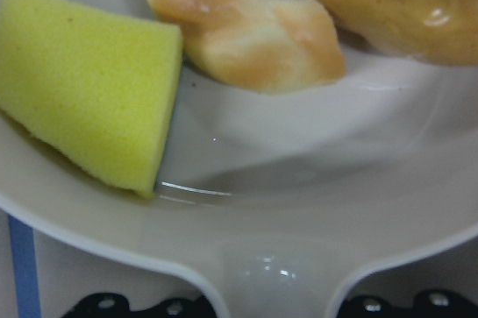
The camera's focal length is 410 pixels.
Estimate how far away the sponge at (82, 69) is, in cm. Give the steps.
True size ≈ 5.1 cm
Opposite edges: (61, 151), (99, 9)
Size in the image = √((99 - 61)² + (151 - 9)²) = 147 px
Distance = focal length · true size / size in the image = 410 · 5.1 / 147 = 14.2 cm
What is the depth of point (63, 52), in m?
0.140
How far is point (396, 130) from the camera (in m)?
0.178
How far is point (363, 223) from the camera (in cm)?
14.6
